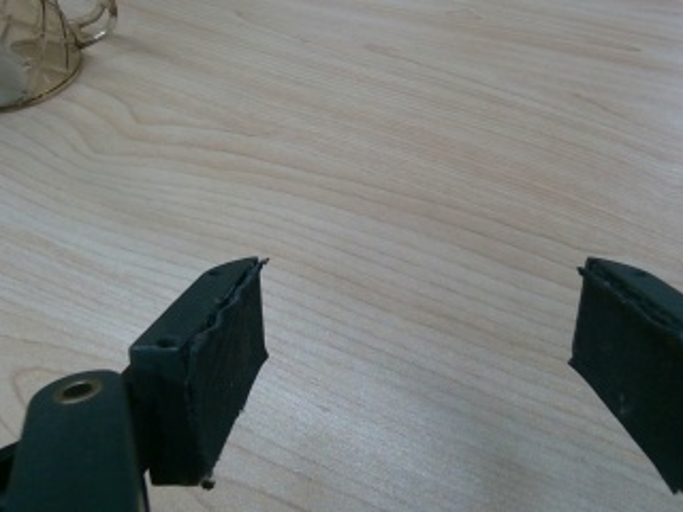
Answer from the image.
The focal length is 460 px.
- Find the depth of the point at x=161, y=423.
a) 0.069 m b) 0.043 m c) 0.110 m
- a)
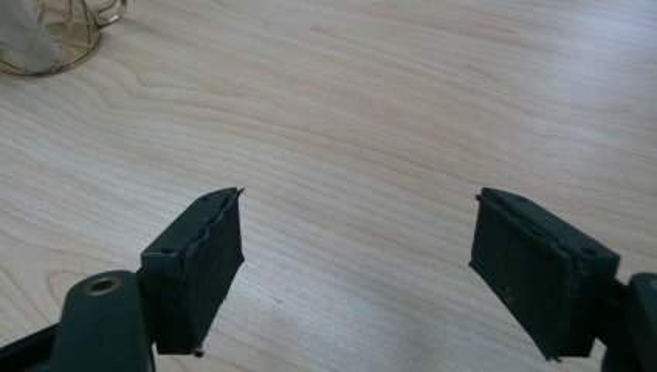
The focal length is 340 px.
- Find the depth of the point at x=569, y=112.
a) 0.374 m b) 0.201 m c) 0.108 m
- b)
